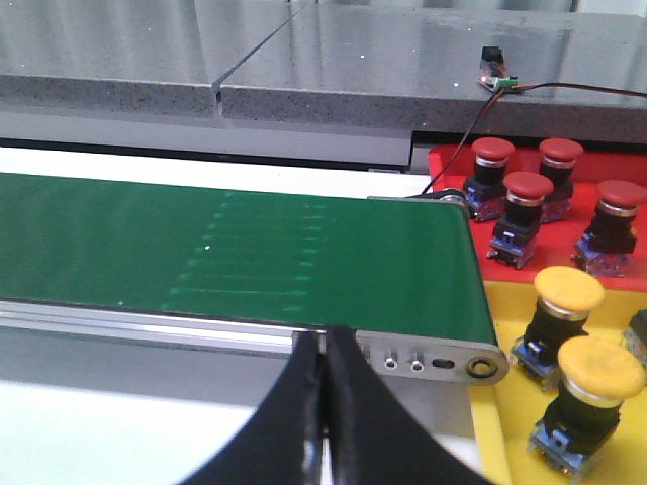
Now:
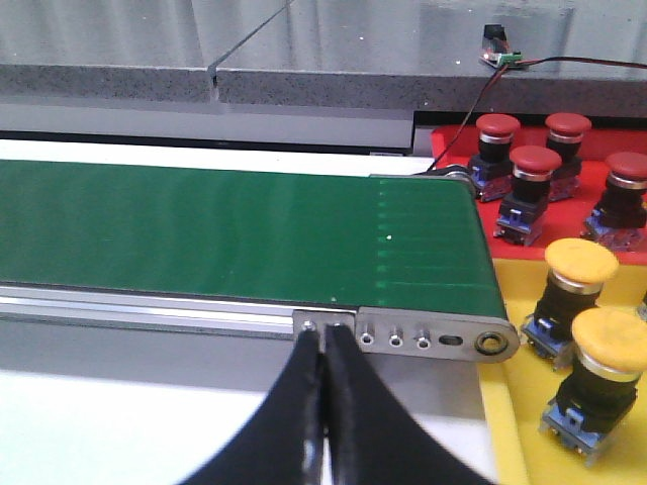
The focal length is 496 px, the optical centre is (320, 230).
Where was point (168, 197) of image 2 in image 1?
[172, 215]
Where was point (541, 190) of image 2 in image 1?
[533, 214]
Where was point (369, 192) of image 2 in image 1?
[367, 215]
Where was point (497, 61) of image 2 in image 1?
[494, 85]
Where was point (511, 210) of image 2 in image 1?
[504, 233]
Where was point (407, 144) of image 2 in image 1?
[405, 162]
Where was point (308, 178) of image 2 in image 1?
[309, 198]
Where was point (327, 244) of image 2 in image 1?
[325, 265]
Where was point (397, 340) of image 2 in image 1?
[392, 362]
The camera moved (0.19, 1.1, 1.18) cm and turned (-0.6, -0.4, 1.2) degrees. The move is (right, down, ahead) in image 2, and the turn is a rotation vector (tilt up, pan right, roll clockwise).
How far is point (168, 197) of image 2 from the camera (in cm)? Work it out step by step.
Match in image 1: (172, 215)
Lens distortion: small
Without the rotation = (172, 215) rotated by (0.6, 0.4, -1.2) degrees = (175, 213)
Disparity in y = 213 - 197 = 16 px
Pixels from centre = 213 - 230 = -17 px
Depth = (focal length · move down - pixels from centre · move ahead) / disparity = (496 · 1.1 - (-17) · 1.18) / 16 = (545.6 - (-20.06)) / 16 = 565.66 / 16 = 35.4 cm
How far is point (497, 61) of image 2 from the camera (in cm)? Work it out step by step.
Match in image 1: (494, 85)
Lens distortion: small
Without the rotation = (494, 85) rotated by (0.6, 0.4, -1.2) degrees = (495, 75)
Disparity in y = 75 - 61 = 14 px
Pixels from centre = 75 - 230 = -155 px
Depth = (focal length · move down - pixels from centre · move ahead) / disparity = (496 · 1.1 - (-155) · 1.18) / 14 = (545.6 - (-182.9)) / 14 = 728.5 / 14 = 52.0 cm
